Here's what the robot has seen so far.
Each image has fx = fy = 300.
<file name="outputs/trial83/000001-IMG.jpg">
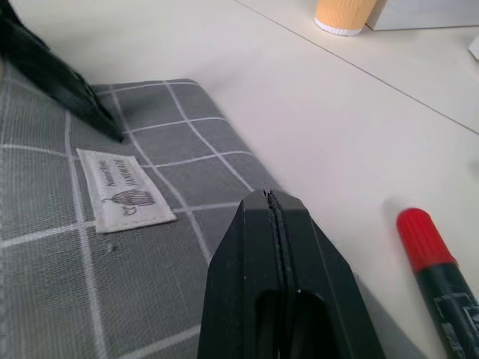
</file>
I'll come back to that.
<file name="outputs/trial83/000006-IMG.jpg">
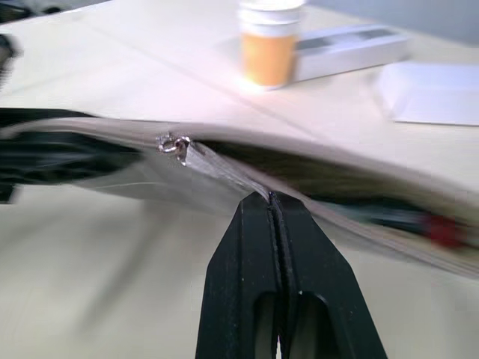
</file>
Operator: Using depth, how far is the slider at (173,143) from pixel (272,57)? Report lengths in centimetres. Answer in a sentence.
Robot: The distance of the slider at (173,143) from pixel (272,57) is about 31.0 cm.
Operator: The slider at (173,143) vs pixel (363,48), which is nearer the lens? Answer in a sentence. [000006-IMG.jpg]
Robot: Out of the slider at (173,143) and pixel (363,48), closest to the camera is the slider at (173,143).
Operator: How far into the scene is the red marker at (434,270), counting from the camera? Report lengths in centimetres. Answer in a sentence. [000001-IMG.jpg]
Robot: As far as I can tell, the red marker at (434,270) is 13.7 cm from the camera.
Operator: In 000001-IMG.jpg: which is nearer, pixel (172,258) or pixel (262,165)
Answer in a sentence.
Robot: Looking at pixel (172,258) and pixel (262,165), what sits nearer the lens is pixel (172,258).
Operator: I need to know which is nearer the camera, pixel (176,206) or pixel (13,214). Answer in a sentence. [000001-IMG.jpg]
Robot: For pixel (176,206) versus pixel (13,214), closer to the camera is pixel (13,214).
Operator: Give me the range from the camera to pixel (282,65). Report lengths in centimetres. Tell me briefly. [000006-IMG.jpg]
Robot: Looking through the camera, pixel (282,65) is about 38.2 cm away.
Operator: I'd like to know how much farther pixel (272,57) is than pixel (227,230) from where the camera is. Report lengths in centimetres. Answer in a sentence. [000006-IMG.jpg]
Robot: Seen from the camera, pixel (272,57) lies further off than pixel (227,230) by about 29.2 cm.
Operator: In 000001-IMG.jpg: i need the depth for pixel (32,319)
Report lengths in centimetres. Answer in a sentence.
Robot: The estimated depth of pixel (32,319) from the camera is 7.9 cm.
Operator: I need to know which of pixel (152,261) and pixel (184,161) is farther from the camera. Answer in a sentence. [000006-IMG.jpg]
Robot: Comparing how far pixel (152,261) and pixel (184,161) are from the camera, the farther is pixel (152,261).
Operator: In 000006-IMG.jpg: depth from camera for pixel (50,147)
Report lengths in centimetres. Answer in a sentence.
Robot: As far as I can tell, pixel (50,147) is 11.9 cm from the camera.
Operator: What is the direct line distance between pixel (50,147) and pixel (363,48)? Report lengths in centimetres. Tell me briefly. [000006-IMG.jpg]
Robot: Straight-line distance, pixel (50,147) to pixel (363,48): 43.4 cm.
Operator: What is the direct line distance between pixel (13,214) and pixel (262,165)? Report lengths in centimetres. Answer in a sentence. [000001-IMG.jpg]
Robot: Measured in 3D, the distance from pixel (13,214) to pixel (262,165) is 11.9 cm.
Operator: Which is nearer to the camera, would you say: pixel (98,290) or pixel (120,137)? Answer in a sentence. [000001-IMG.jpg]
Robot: Weighing pixel (98,290) against pixel (120,137) for camera distance, the nearer is pixel (98,290).
